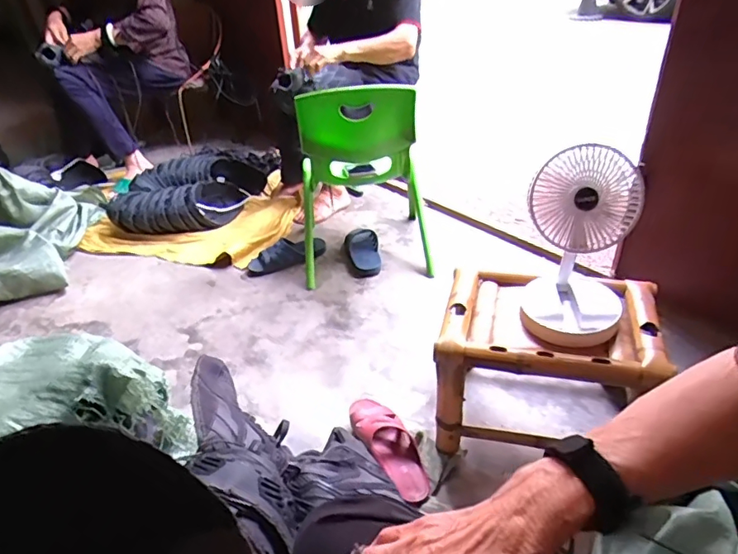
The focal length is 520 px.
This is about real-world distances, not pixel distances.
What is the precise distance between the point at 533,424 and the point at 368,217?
97.9 centimetres

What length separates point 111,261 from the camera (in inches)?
66.68

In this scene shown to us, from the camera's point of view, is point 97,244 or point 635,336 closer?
point 635,336

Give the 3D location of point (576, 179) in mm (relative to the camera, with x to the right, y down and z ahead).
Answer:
(311, -146, 780)

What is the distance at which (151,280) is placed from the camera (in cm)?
158.9

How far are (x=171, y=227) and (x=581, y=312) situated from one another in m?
1.364

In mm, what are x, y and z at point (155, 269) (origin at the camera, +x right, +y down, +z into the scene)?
(-675, -25, 1643)

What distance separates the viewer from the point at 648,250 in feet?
4.543

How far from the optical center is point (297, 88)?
163.3 centimetres

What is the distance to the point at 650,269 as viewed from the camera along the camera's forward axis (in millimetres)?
1423

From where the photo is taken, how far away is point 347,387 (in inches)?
45.51

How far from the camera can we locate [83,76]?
1968mm

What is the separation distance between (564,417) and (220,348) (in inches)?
31.66

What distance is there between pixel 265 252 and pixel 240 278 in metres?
0.106

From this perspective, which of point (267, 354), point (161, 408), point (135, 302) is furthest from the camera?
point (135, 302)

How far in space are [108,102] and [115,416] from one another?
1610 mm

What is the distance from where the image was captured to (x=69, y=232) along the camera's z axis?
1.725 m

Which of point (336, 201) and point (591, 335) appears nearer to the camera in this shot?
point (591, 335)

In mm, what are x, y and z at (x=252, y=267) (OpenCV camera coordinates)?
(-354, -29, 1577)

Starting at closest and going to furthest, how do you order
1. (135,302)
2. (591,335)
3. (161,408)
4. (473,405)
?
(591,335) < (161,408) < (473,405) < (135,302)

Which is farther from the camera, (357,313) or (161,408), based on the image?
(357,313)

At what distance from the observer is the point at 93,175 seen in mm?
2201

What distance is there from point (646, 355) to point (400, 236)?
3.169 ft
